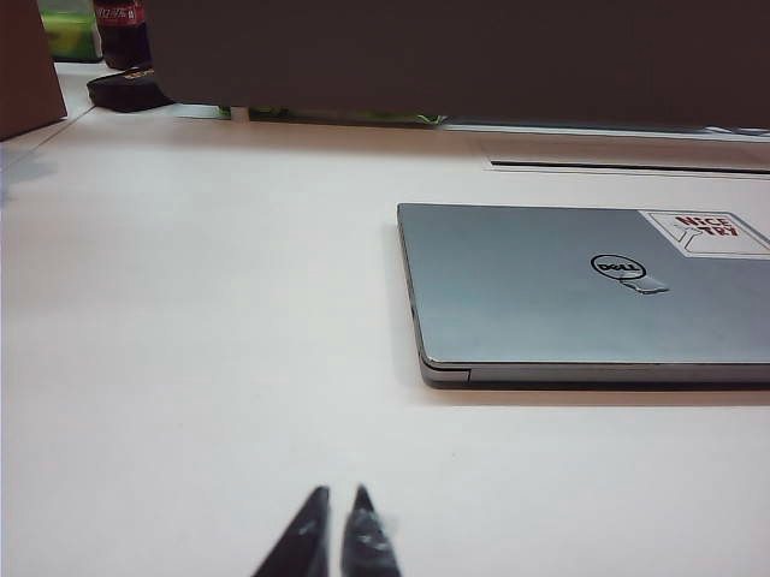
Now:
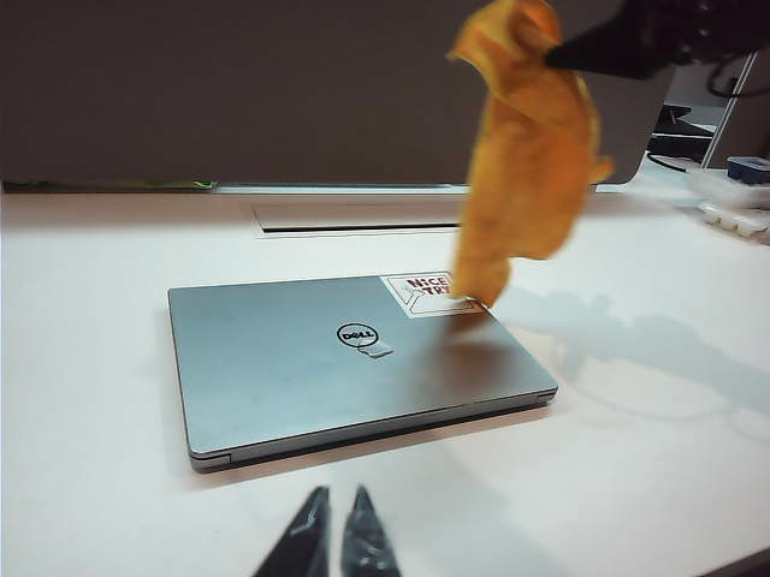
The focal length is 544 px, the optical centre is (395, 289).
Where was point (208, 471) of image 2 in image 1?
[442, 387]
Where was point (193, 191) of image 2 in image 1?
[418, 126]
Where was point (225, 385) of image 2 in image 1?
[462, 298]
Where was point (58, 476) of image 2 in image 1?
[287, 365]
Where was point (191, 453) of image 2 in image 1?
[426, 362]
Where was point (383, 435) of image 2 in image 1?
[660, 386]
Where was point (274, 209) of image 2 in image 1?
[503, 145]
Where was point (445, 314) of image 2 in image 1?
[734, 257]
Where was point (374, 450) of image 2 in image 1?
[649, 402]
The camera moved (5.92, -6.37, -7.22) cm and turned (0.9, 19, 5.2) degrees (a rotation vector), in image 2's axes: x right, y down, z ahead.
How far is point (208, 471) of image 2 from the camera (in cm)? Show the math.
Match in image 1: (442, 387)
Lens distortion: small
Corrected for the turn = (442, 387) rotated by (-0.9, -19, -5.2) degrees = (268, 402)
Shift in y = 402 - 471 = -69 px
Pixels from centre = 402 - 289 = 113 px
Depth = (focal length * move down - pixels from centre * move ahead) / shift = (544 * (-6.37) - 113 * (-7.22)) / (-69) = (-3465.28 - (-815.86)) / (-69) = -2649.42 / (-69) = 38.4 cm
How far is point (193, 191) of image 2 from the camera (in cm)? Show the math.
Match in image 1: (418, 126)
Lens distortion: small
Corrected for the turn = (418, 126) rotated by (-0.9, -19, -5.2) degrees = (218, 135)
Shift in y = 135 - 191 = -56 px
Pixels from centre = 135 - 289 = -154 px
Depth = (focal length * move down - pixels from centre * move ahead) / shift = (544 * (-6.37) - (-154) * (-7.22)) / (-56) = (-3465.28 - 1111.88) / (-56) = -4577.16 / (-56) = 81.7 cm
